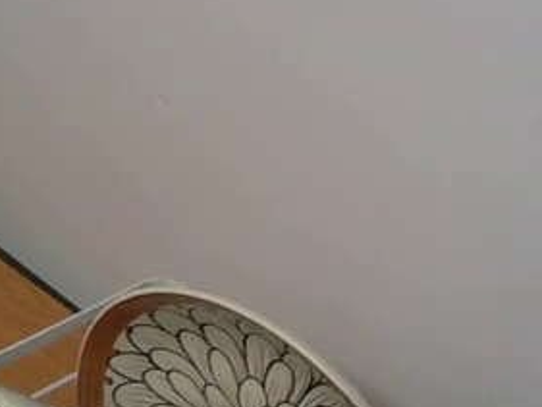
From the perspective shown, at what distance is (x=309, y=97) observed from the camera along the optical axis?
0.431 m

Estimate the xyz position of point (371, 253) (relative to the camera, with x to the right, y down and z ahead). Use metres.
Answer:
(0.056, 0.029, 0.433)

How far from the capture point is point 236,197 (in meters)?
0.480

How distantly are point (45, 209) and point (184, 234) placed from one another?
0.150m

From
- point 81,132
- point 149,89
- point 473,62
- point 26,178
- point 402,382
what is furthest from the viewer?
point 26,178

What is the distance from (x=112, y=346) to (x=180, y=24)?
211 mm

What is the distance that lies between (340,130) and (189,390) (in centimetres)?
16.4

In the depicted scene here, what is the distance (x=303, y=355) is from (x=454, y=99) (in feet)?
0.557

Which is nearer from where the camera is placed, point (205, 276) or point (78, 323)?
point (78, 323)

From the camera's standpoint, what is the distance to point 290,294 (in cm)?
47.6

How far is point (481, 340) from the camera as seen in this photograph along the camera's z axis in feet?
1.340

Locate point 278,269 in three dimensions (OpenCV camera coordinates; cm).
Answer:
(0.4, 4.2, 47.5)

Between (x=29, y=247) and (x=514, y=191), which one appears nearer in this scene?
(x=514, y=191)

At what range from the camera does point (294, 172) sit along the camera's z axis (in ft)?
1.476

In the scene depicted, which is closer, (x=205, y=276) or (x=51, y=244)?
(x=205, y=276)

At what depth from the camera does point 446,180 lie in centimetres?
39.8

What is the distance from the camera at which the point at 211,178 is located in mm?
488

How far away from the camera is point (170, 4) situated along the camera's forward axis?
470 millimetres

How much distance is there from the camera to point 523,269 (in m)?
0.386

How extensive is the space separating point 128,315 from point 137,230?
8.11 inches

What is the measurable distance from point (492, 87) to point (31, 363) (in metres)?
0.355

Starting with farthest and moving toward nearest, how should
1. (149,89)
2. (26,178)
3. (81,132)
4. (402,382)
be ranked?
(26,178) > (81,132) > (149,89) > (402,382)

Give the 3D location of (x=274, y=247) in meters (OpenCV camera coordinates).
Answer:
(0.002, 0.028, 0.473)
